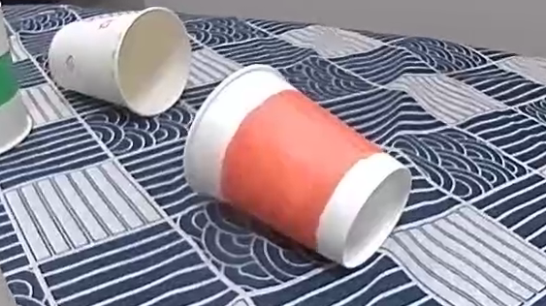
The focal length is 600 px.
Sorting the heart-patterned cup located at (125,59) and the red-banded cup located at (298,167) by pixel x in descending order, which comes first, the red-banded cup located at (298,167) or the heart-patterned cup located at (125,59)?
The red-banded cup.
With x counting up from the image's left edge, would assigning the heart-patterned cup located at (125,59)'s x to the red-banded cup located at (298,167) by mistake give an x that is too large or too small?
Too small.
